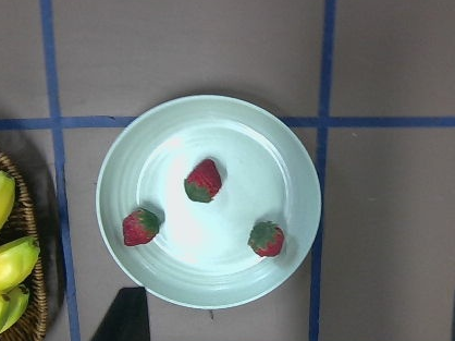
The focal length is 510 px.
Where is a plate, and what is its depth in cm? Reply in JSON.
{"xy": [200, 264], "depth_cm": 48.1}
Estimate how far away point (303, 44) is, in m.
0.438
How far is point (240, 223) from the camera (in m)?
0.474
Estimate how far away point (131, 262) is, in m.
0.465
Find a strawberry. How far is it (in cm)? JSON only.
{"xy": [203, 182], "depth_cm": 43.5}
